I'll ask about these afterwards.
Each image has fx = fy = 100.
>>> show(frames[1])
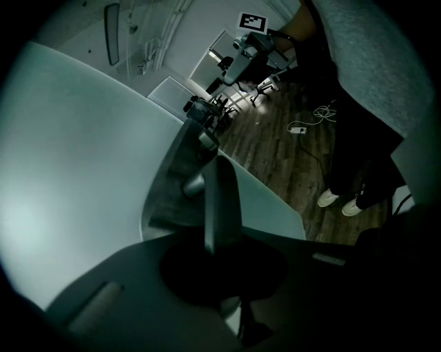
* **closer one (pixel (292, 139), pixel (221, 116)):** Pixel (292, 139).
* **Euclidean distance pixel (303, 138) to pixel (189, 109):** 9 feet.
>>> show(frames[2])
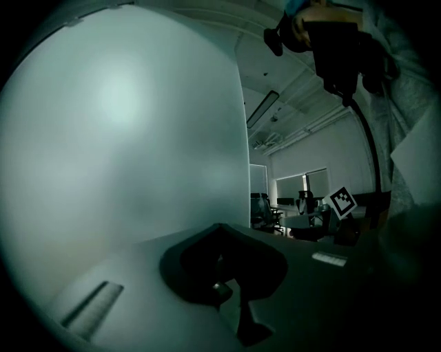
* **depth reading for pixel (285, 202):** 10 feet.
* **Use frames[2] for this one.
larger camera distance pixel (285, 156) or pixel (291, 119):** Pixel (285, 156).
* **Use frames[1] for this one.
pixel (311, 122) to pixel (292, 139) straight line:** 1 foot.
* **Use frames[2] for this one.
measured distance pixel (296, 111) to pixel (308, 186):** 7 feet.
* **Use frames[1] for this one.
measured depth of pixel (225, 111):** 8 feet.
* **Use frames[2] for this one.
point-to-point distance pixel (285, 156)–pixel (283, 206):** 6 feet.
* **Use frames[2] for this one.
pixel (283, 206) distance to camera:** 9 feet.
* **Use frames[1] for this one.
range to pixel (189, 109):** 8 feet.
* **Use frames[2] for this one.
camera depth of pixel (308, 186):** 9 feet.
